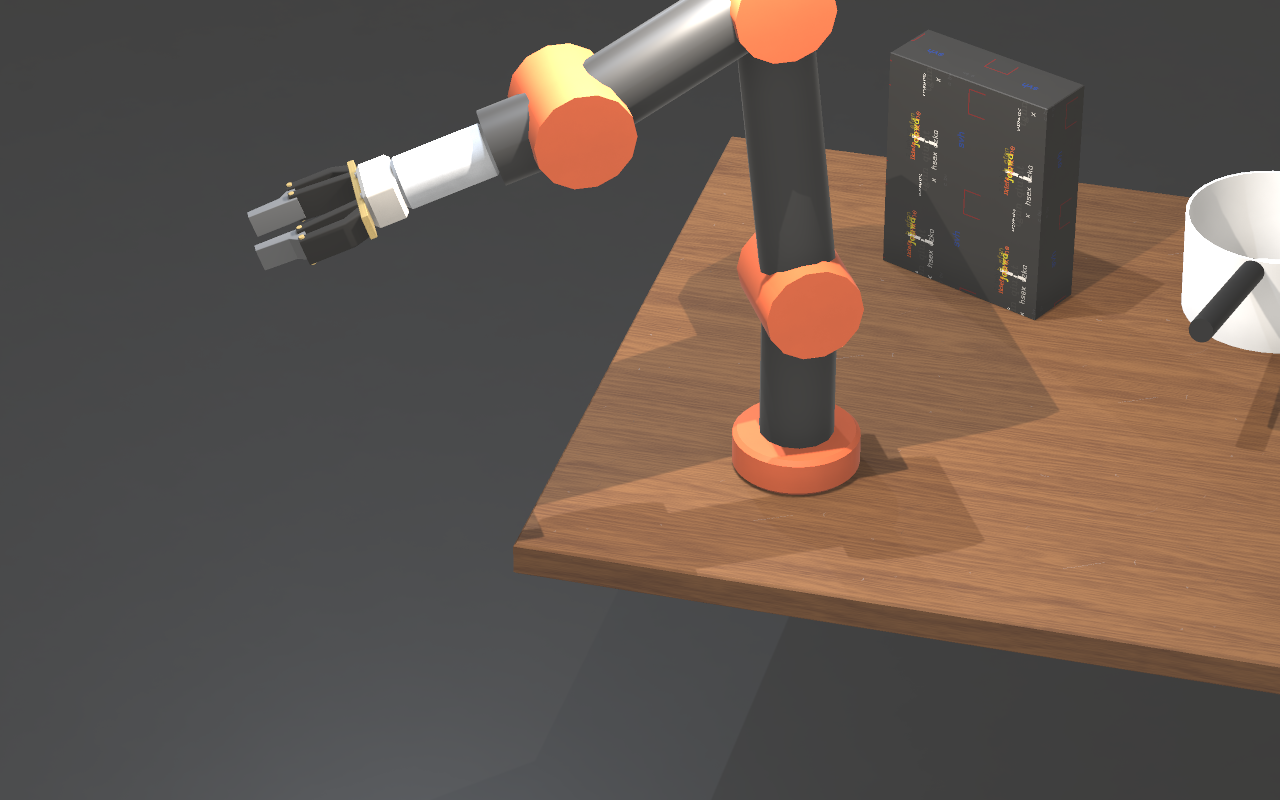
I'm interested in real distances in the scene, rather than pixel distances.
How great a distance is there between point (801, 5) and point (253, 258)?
1924mm

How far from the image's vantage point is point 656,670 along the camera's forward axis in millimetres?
4452

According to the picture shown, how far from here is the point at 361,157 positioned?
5389mm

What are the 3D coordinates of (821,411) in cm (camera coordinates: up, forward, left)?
(-1.0, 359.0, -15.5)

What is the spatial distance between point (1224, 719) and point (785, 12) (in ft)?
4.29

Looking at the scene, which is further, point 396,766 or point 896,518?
point 396,766

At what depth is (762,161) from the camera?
3.45m

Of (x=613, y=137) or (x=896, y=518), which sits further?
(x=896, y=518)

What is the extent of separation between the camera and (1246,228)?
12.835 feet

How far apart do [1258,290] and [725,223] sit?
53.0 centimetres

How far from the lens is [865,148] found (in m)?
5.41

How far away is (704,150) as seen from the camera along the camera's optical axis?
212.76 inches

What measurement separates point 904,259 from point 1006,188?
15.8 centimetres

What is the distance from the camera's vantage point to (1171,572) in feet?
11.50

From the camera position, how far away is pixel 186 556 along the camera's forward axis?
4632 millimetres

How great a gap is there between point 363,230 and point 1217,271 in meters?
0.85

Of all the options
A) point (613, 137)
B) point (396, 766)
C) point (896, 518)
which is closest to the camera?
point (613, 137)

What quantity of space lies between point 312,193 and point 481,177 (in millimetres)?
141

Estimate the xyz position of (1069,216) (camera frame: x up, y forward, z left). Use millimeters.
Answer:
(167, 3827, -391)

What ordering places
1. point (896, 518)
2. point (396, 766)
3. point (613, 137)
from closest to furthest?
point (613, 137) < point (896, 518) < point (396, 766)

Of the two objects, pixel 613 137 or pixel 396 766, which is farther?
pixel 396 766

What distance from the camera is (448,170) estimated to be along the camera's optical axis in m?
3.37

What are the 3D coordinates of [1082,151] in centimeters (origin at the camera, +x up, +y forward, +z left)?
(31.9, 540.2, -56.8)
